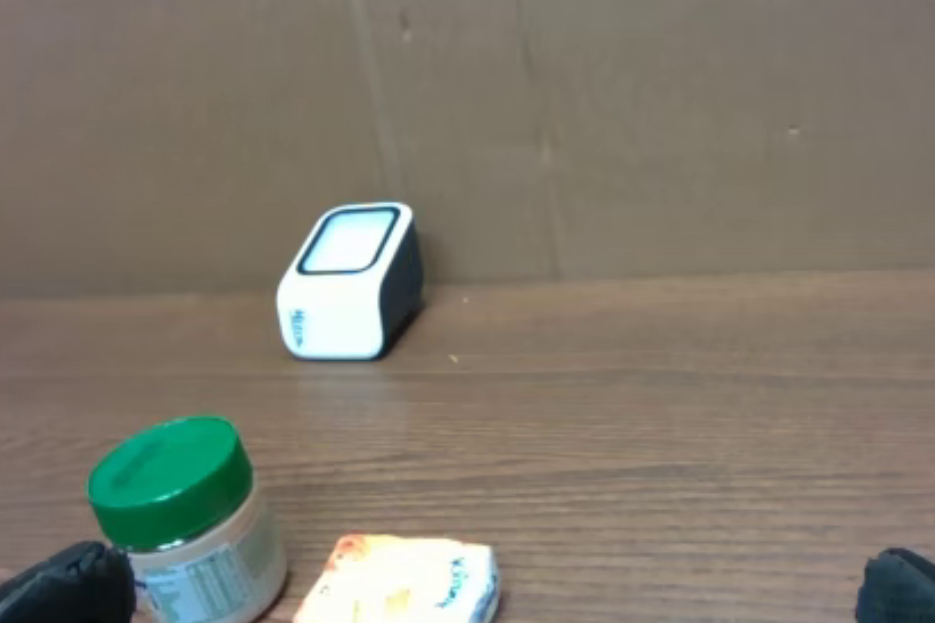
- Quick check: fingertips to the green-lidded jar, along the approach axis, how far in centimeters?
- 17.2 centimeters
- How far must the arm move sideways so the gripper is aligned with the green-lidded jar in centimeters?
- Left by 13.9 centimeters
